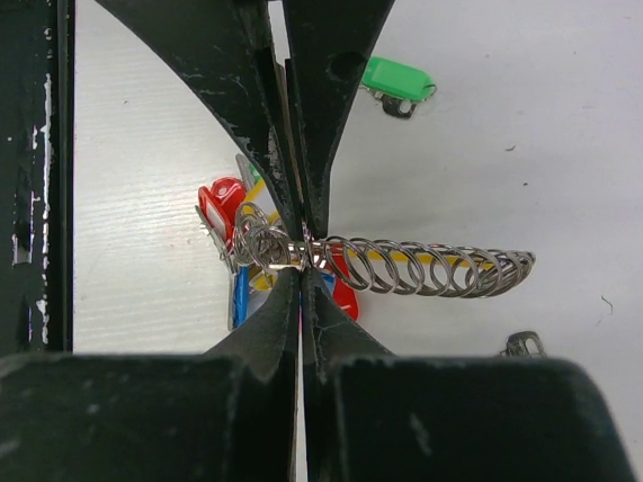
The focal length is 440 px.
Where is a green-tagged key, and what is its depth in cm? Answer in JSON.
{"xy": [393, 82], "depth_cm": 27.2}
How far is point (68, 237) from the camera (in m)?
0.258
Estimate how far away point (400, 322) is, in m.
0.247
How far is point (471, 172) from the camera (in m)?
0.266
